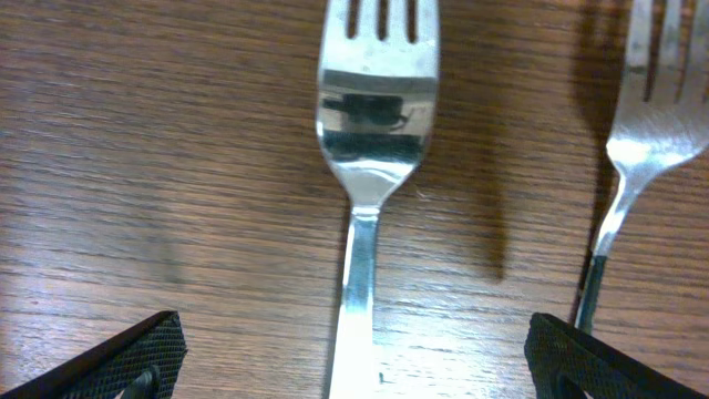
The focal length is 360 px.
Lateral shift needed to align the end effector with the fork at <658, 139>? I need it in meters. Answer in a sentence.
The left/right gap between the gripper fingers and the fork at <658, 139> measures 0.074 meters to the right.
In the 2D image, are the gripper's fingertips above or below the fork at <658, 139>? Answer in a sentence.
In the 2D image, the gripper's fingertips are below the fork at <658, 139>.
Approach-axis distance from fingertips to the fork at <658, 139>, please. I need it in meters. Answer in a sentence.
The fork at <658, 139> lies ahead of the gripper tips, along the gripper axis, by 0.013 meters.
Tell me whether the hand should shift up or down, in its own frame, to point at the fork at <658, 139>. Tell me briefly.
The gripper should go up.
